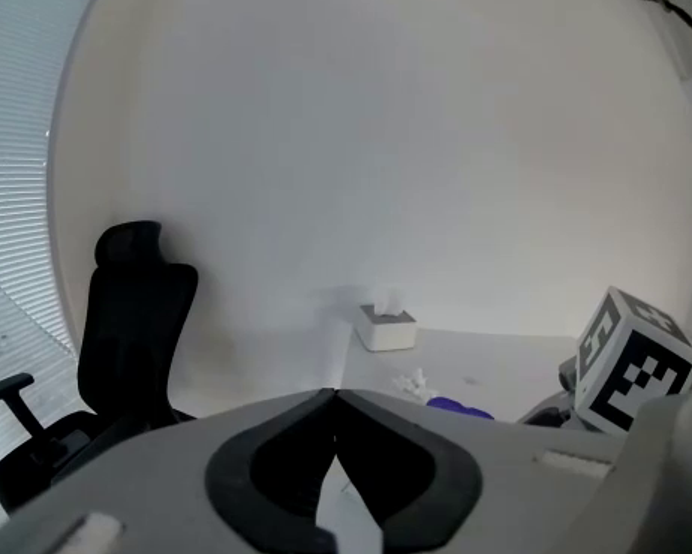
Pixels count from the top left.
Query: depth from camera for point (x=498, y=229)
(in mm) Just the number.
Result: 538
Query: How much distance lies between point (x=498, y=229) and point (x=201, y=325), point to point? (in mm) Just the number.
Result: 975
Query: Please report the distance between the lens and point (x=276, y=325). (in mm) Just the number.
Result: 668
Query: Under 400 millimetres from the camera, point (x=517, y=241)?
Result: No
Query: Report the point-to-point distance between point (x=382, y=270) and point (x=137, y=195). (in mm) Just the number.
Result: 894
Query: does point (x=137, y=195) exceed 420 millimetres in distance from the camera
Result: Yes
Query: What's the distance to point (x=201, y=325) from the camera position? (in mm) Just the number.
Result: 699
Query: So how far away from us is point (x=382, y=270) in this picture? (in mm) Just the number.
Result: 594
